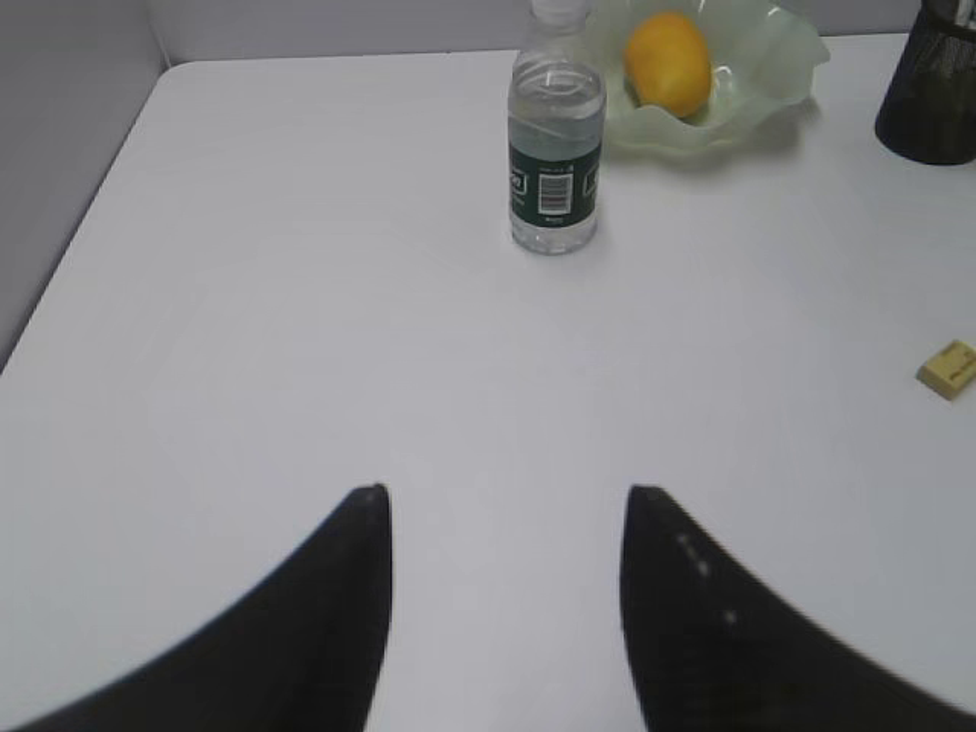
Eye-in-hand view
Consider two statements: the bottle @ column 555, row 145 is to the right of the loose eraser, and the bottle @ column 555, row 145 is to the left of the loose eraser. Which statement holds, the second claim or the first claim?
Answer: the second claim
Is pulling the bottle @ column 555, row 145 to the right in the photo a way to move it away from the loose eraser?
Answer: no
